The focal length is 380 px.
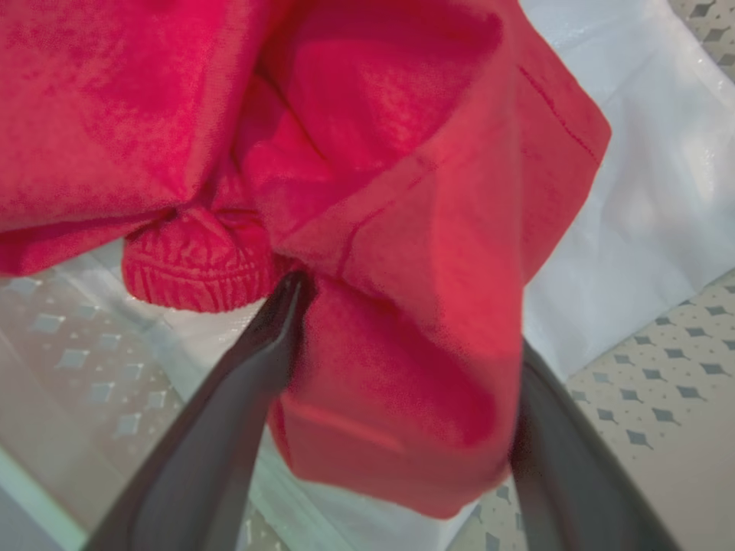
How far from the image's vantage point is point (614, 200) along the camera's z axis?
16.9 cm

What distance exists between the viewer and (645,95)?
0.171 m

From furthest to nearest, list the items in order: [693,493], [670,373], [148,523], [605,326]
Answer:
[605,326], [670,373], [693,493], [148,523]

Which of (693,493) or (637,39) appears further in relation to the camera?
(637,39)

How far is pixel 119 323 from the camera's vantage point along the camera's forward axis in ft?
0.469

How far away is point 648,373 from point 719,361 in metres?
0.022

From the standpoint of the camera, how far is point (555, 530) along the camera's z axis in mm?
59

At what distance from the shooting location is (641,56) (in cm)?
17.0

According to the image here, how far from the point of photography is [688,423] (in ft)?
0.368

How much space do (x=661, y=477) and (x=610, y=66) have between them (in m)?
0.174

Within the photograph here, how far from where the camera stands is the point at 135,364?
13.6cm

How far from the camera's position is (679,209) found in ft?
0.546

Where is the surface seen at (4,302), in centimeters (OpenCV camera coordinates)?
(-10.9, 0.8, 10.8)

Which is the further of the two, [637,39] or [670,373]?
[637,39]

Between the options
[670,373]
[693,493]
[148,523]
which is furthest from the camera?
[670,373]

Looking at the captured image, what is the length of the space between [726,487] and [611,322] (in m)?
0.077

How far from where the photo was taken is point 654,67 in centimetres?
17.0

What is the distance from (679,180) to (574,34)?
0.084 metres

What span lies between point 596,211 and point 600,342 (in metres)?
0.060

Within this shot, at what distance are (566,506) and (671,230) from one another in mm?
162

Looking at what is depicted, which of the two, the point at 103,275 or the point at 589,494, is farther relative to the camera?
the point at 103,275

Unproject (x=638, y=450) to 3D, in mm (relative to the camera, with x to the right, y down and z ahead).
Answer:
(90, 58, 116)

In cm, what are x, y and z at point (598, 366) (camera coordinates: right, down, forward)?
(9.9, 3.9, 15.4)
